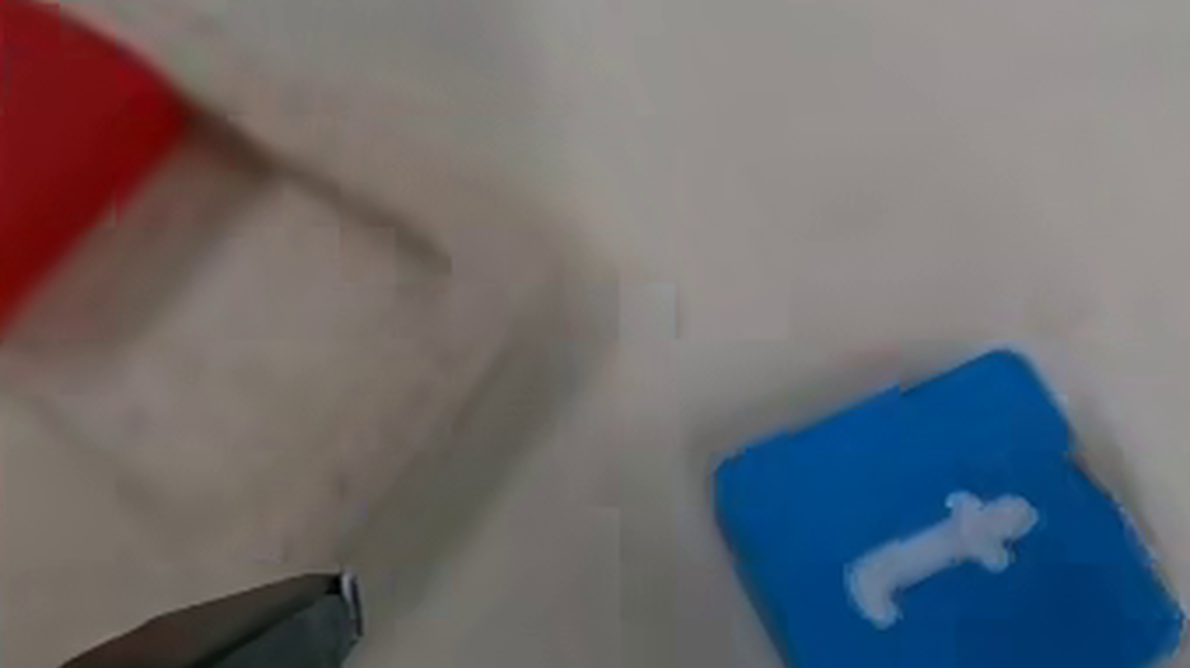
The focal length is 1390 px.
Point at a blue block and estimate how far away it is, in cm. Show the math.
Position in the image: (946, 585)
Opposite edges: (777, 642), (1098, 486)
Apparent size = √((1098 − 777)² + (642 − 486)²) = 357 px
True size ≈ 3.4 cm
Depth = focal length × true size ÷ apparent size = 1390 × 3.4 ÷ 357 = 13.2 cm
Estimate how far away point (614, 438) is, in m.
0.144
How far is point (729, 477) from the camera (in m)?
0.132
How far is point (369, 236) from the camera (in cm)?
15.0
